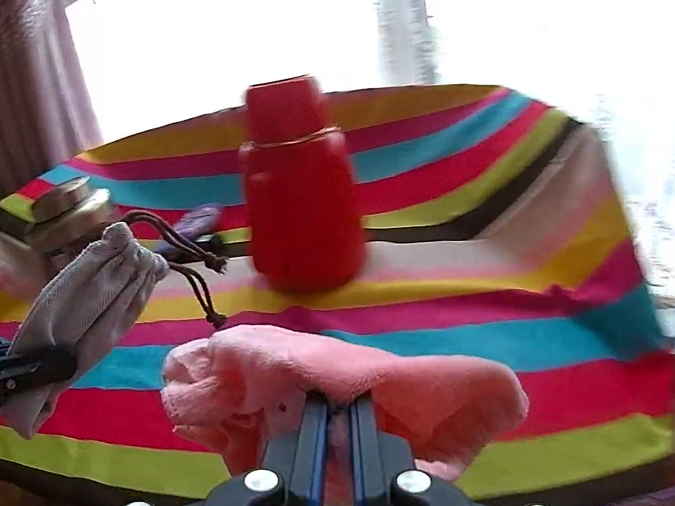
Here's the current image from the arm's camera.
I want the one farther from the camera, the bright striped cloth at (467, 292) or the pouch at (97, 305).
The bright striped cloth.
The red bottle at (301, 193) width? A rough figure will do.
About 11cm.
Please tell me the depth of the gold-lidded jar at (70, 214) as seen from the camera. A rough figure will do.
About 41cm.
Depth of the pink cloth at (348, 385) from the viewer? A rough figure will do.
About 11cm.
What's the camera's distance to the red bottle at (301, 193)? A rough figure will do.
About 39cm.
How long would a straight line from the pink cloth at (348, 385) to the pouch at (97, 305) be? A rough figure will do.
About 15cm.
